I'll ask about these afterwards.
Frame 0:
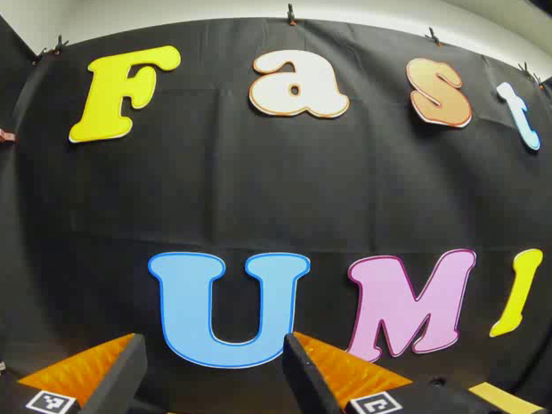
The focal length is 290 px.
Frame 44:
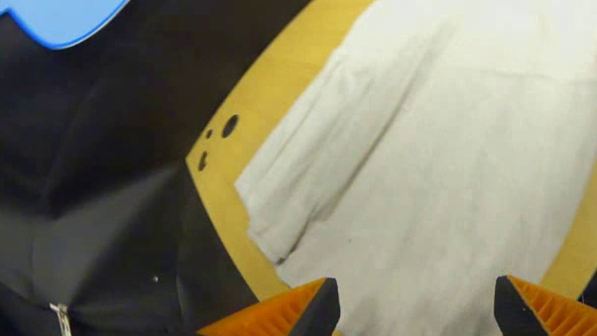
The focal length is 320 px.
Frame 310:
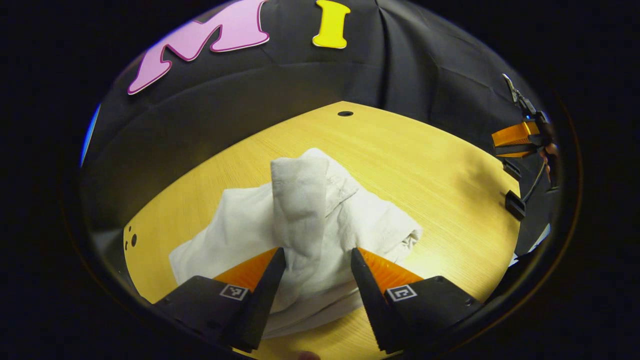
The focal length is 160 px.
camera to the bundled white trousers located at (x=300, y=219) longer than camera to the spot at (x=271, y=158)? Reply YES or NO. NO
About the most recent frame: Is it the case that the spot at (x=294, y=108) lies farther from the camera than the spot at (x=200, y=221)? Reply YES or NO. YES
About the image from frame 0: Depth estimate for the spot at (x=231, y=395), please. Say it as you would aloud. Fifty centimetres
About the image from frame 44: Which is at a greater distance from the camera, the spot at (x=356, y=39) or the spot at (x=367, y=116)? The spot at (x=356, y=39)
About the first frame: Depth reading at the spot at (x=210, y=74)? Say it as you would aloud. Fifty-five centimetres
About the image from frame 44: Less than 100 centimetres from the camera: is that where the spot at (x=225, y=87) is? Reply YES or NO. YES
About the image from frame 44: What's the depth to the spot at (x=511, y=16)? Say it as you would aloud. Twenty-four centimetres
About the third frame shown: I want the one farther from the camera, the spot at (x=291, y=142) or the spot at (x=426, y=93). The spot at (x=426, y=93)
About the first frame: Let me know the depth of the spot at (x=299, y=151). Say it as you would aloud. Fifty-two centimetres
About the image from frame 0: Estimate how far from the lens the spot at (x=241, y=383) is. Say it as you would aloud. Fifty centimetres
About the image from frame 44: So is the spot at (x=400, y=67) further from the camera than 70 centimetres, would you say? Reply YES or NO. NO
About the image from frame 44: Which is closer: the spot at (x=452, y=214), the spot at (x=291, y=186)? The spot at (x=452, y=214)
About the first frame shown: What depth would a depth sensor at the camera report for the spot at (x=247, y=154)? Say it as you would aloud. Fifty-one centimetres
